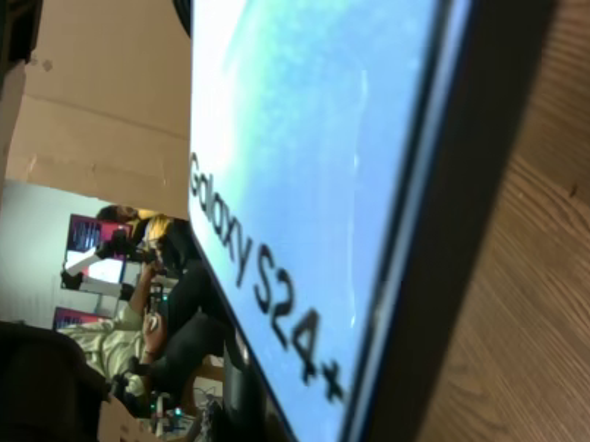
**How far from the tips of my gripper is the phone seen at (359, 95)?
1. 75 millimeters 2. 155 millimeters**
1. 75 millimeters

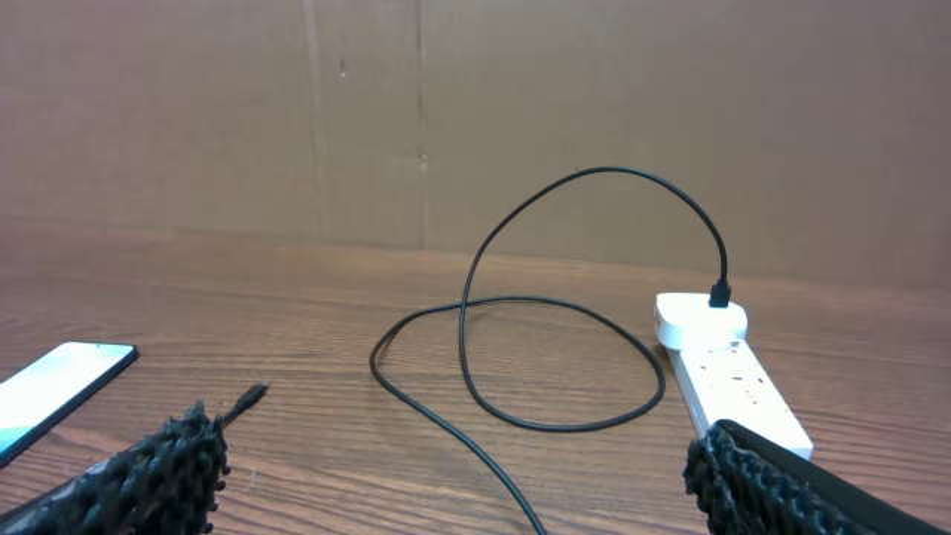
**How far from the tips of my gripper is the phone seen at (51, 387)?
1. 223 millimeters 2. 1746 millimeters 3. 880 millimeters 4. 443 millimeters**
4. 443 millimeters

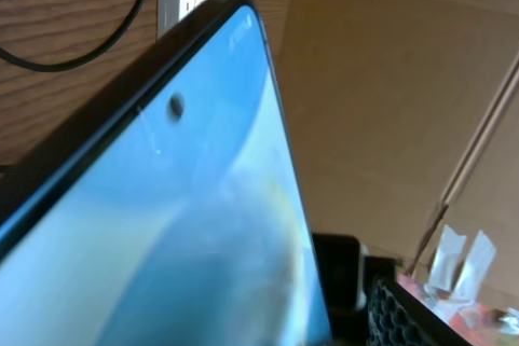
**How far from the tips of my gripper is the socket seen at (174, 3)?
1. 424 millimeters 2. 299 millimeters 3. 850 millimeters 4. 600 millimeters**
2. 299 millimeters

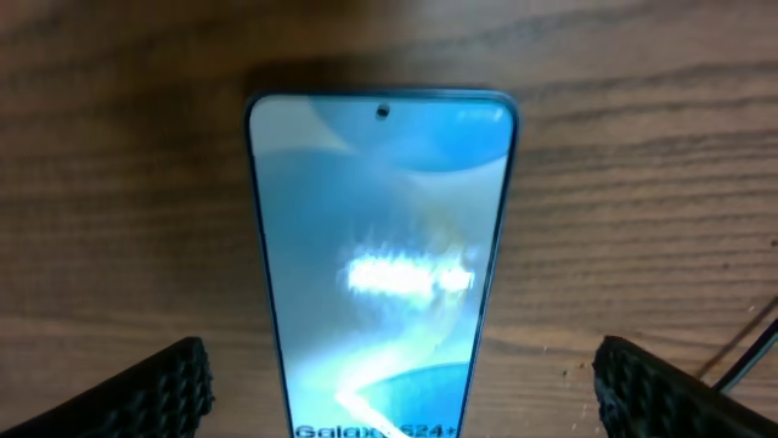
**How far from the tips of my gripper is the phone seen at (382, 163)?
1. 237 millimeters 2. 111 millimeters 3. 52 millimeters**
3. 52 millimeters

